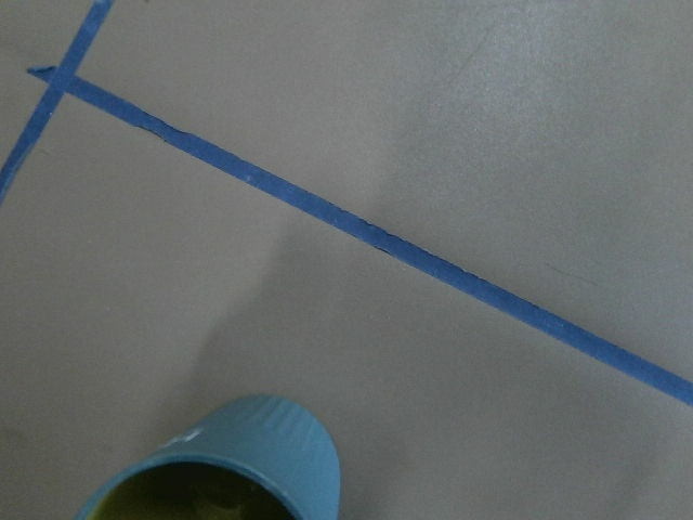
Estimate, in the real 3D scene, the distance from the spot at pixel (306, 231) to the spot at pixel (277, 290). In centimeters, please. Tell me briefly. My estimate is 3.3 cm.
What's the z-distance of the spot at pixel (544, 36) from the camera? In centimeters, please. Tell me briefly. About 25.1 cm from the camera.
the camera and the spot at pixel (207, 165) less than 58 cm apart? yes
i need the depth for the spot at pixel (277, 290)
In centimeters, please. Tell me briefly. Estimated at 24.9 cm.
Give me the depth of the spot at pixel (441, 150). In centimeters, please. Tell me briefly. 25.0 cm or so.
